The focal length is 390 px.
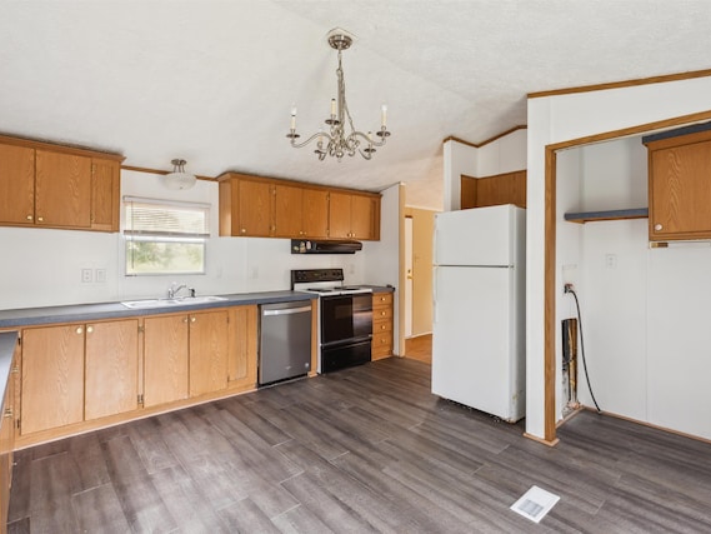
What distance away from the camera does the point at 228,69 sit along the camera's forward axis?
2580 mm

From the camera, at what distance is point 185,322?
3.43 m

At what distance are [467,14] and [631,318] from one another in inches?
108

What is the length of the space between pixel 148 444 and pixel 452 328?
2.62 metres

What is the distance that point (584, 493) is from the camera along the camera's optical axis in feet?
7.33

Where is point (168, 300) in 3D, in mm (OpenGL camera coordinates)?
(-1790, -323, -3697)

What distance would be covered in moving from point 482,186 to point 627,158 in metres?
1.29

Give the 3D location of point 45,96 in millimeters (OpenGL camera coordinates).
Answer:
(-2016, 1106, -2525)

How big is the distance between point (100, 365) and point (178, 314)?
67 centimetres

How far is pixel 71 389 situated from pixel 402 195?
4.07 m

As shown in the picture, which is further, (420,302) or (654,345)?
(420,302)

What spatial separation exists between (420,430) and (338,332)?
1764mm

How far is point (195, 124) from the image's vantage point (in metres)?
3.12

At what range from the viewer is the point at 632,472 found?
246 cm

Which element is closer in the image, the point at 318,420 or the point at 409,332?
the point at 318,420

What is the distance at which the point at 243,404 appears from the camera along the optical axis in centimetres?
358

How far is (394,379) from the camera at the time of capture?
430cm

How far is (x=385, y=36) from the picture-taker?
7.94 ft

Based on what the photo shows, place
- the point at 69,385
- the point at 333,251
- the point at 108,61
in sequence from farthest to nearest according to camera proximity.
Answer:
1. the point at 333,251
2. the point at 69,385
3. the point at 108,61

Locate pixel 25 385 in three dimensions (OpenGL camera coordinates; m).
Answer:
(-2.29, -0.83, -2.70)

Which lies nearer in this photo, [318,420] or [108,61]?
[108,61]

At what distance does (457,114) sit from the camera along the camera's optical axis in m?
3.50

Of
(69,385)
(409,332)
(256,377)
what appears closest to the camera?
(69,385)
